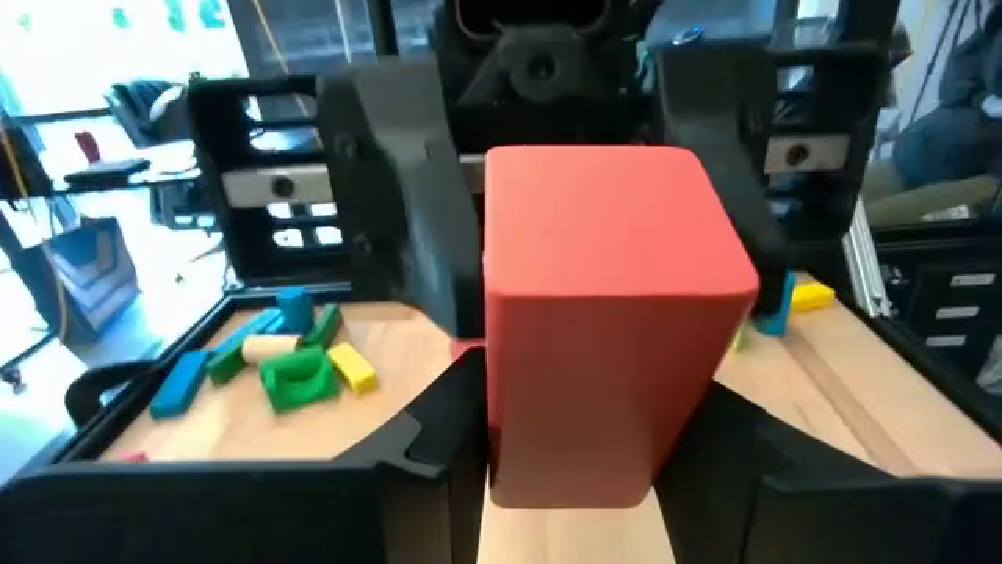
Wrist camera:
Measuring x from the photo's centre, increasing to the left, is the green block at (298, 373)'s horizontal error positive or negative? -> positive
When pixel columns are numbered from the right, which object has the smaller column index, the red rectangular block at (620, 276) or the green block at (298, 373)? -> the red rectangular block
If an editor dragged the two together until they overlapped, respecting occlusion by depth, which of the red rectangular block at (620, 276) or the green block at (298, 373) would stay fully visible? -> the red rectangular block
